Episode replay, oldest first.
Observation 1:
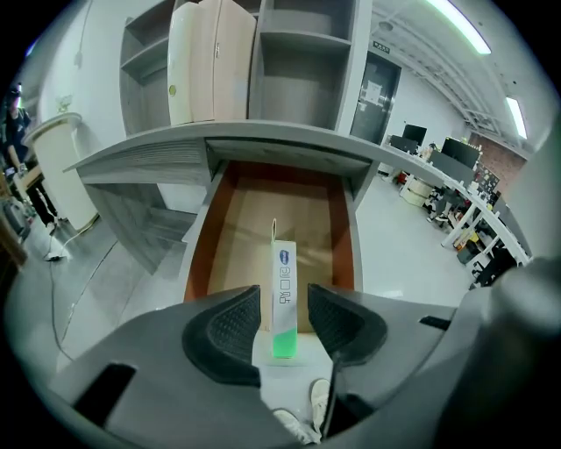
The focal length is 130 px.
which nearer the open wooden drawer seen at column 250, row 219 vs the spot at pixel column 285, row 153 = the spot at pixel column 285, row 153
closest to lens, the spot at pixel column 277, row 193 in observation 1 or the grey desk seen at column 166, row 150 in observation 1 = the grey desk seen at column 166, row 150 in observation 1
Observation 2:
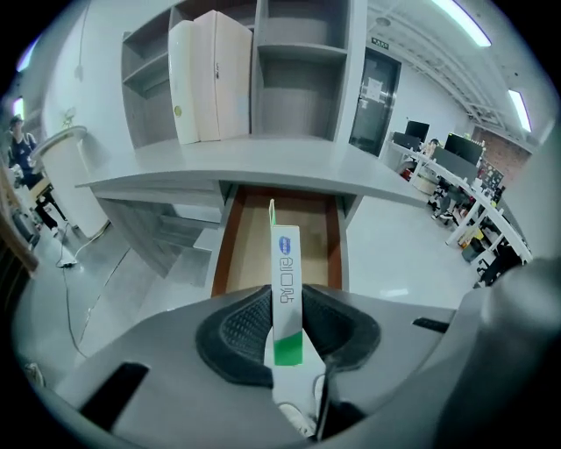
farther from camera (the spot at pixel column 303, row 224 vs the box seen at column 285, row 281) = the spot at pixel column 303, row 224
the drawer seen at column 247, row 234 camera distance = 0.248 m
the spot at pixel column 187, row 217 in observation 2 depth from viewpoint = 0.693 m
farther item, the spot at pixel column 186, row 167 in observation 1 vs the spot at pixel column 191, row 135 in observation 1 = the spot at pixel column 186, row 167 in observation 1
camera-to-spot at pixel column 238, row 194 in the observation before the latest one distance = 0.229 m
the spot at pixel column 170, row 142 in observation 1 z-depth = 0.134 m
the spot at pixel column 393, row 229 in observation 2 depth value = 1.081 m
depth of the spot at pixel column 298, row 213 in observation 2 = 0.269 m
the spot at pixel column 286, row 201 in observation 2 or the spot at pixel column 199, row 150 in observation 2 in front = the spot at pixel column 199, row 150 in observation 2
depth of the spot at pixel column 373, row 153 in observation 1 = 0.095 m
